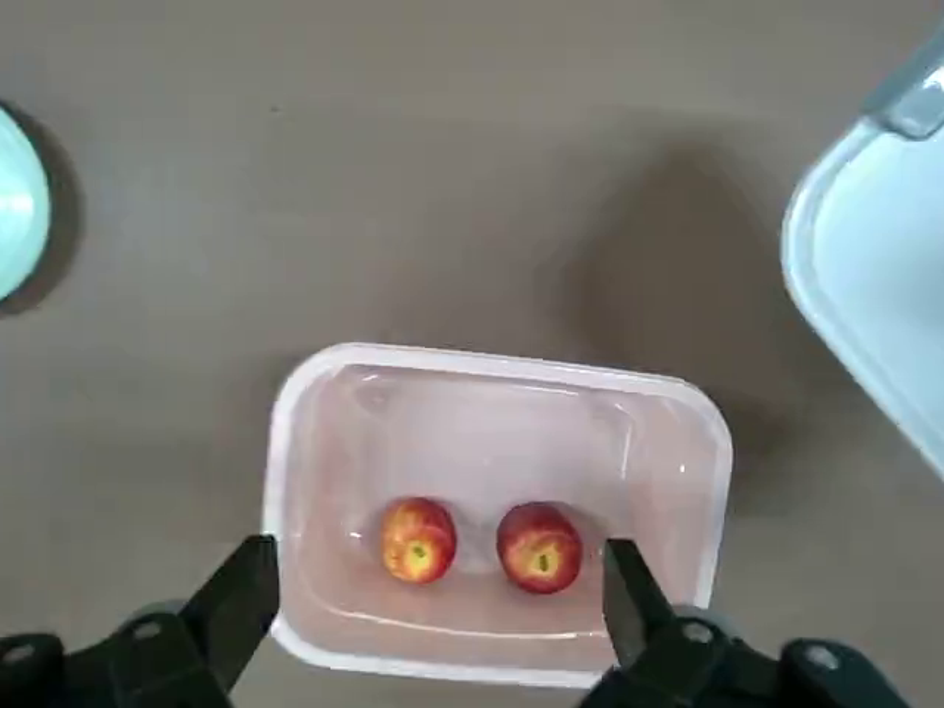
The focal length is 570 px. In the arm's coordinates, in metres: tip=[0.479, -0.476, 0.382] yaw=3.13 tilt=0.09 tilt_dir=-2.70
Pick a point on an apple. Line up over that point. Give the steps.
Apple: pixel (539, 545)
Spot straight below the gripper: (439, 381)
Error right in the picture ≈ 0.084 m
Error up in the picture ≈ -0.133 m
Picture right, in the arm's axes = (cos(yaw), sin(yaw)) = (cos(3.13), sin(3.13)) = (-1.000, 0.012)
Picture up, in the arm's axes = (-sin(yaw), cos(yaw)) = (-0.012, -1.000)
Move = error right * picture right + error up * picture up = 0.084 * (-1.000, 0.012) + (-0.133) * (-0.012, -1.000) = (-0.082, 0.134) m
Target = tip + move = (0.479, -0.476) + (-0.082, 0.134) = (0.397, -0.342) m
Distance to move = sqrt((-0.082)^2 + 0.134^2) = 0.157 m
Lined up before the move (within 0.02 m)? 0.157 >= 0.02, so no
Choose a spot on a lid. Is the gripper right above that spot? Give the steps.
Lid: pixel (863, 227)
Spot straight below the gripper: (439, 381)
Error right in the picture ≈ 0.232 m
Error up in the picture ≈ 0.110 m
Picture right, in the arm's axes = (cos(yaw), sin(yaw)) = (cos(3.13), sin(3.13)) = (-1.000, 0.012)
Picture up, in the arm's axes = (-sin(yaw), cos(yaw)) = (-0.012, -1.000)
Move = error right * picture right + error up * picture up = 0.232 * (-1.000, 0.012) + 0.110 * (-0.012, -1.000) = (-0.233, -0.107) m
Target = tip + move = (0.479, -0.476) + (-0.233, -0.107) = (0.246, -0.583) m
Distance to move = sqrt((-0.233)^2 + (-0.107)^2) = 0.256 m
Lined up (within 0.02 m)? 0.256 >= 0.02, so no
